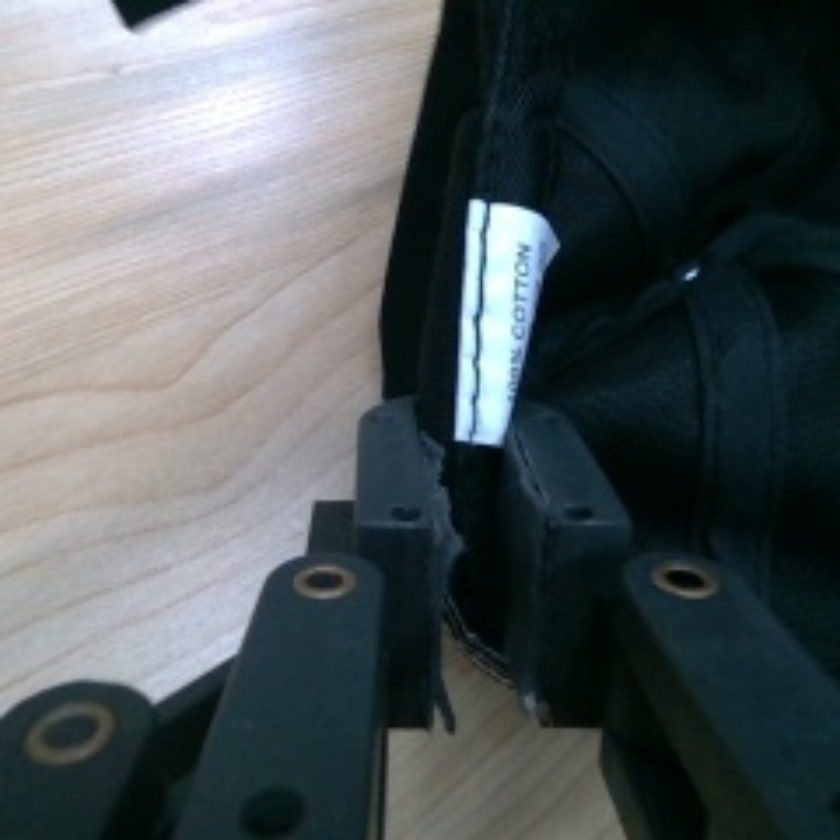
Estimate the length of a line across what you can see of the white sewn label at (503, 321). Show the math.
Actual span ≈ 2.8 cm
Endpoints: (491, 447), (515, 207)
Apparent span = √((515 - 491)² + (447 - 207)²) = 241 px
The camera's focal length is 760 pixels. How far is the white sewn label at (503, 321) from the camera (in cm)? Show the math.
Depth = focal length · actual span / apparent span = 760 · 2.8 / 241 = 8.8 cm
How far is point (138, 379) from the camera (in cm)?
15.1
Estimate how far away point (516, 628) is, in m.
0.085
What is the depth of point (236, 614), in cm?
12.9
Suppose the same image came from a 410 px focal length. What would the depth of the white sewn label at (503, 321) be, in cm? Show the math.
Depth = focal length · actual span / apparent span = 410 · 2.8 / 241 = 4.8 cm
